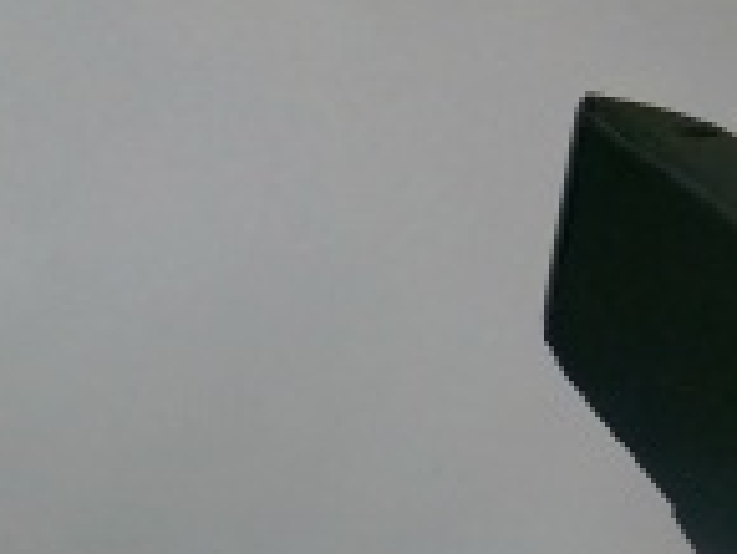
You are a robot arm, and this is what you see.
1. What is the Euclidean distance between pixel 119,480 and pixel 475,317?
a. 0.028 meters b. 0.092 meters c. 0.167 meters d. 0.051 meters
b
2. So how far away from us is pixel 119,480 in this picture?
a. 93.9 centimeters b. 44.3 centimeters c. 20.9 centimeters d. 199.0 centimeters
c
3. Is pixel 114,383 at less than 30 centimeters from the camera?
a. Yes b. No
a
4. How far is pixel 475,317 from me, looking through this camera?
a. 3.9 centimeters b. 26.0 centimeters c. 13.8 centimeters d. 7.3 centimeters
b
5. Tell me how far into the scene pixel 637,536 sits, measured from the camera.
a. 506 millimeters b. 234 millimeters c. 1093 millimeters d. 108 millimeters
b
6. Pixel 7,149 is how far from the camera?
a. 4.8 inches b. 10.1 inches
b
